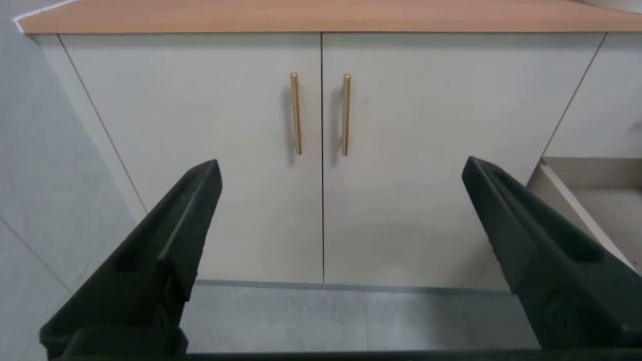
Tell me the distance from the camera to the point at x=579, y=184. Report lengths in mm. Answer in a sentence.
The depth at the point at x=579, y=184 is 648 mm.
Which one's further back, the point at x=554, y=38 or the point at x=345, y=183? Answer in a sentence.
Checking the point at x=554, y=38 against the point at x=345, y=183, the farther from the camera turns out to be the point at x=345, y=183.
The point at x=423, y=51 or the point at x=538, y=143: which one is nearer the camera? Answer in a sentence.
In the depth comparison of the point at x=423, y=51 and the point at x=538, y=143, the closer one is the point at x=423, y=51.
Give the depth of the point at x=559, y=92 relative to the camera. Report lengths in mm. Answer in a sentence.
The range from the camera to the point at x=559, y=92 is 507 mm.
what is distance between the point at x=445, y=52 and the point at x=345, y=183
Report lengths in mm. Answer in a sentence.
The distance of the point at x=445, y=52 from the point at x=345, y=183 is about 294 mm.
